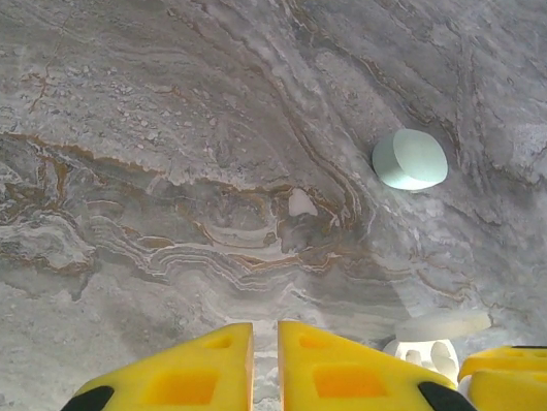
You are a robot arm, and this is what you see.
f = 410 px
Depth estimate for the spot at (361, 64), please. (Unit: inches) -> I'd estimate 12.8in.
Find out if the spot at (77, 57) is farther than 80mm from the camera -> yes
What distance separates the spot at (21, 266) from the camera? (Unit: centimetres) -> I'd estimate 15.9cm.
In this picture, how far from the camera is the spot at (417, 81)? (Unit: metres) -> I'd estimate 0.365m.
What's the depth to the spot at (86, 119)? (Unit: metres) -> Roughly 0.189m.
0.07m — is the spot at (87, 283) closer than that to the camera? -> no
